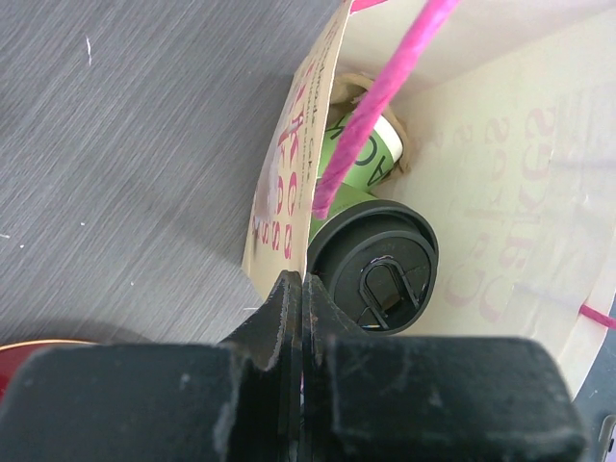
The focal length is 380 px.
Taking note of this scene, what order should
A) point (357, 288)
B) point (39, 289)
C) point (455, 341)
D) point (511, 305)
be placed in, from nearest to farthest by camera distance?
point (455, 341) < point (357, 288) < point (511, 305) < point (39, 289)

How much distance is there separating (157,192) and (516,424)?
0.38 meters

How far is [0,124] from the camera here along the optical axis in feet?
1.09

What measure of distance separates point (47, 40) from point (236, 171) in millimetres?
201

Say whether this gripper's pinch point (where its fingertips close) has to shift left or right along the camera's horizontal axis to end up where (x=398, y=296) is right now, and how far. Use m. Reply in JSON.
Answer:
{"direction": "right", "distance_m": 0.058}

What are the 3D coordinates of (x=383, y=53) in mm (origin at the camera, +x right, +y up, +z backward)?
(59, 142, -296)

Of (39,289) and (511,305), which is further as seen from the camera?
(39,289)

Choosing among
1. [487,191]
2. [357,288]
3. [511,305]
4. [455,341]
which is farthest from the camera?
[487,191]

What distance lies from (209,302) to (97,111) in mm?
212

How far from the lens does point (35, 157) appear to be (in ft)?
1.12

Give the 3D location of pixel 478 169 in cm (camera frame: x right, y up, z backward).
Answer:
(12.6, 4.7, -27.8)

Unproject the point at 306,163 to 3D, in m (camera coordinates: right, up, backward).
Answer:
(-0.001, 0.028, -0.150)

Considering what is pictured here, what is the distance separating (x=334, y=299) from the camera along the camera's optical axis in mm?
206

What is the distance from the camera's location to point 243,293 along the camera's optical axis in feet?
1.31

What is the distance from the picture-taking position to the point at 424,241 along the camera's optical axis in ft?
0.72

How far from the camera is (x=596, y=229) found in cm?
21.1

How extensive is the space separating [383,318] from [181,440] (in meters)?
0.20

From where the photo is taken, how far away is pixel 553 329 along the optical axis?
223mm

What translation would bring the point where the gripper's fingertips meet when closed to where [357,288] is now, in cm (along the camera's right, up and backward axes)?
(3.0, -1.3, -6.2)

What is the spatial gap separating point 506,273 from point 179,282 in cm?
29.5

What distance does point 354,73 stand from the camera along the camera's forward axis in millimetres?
339

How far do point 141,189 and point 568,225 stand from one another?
35.0cm

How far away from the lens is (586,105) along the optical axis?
0.21m

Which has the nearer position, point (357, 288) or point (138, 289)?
point (357, 288)

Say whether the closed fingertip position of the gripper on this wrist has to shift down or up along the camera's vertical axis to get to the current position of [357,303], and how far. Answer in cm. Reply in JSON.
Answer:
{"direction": "down", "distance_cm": 2.2}

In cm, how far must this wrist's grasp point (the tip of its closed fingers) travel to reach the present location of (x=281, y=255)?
3.1
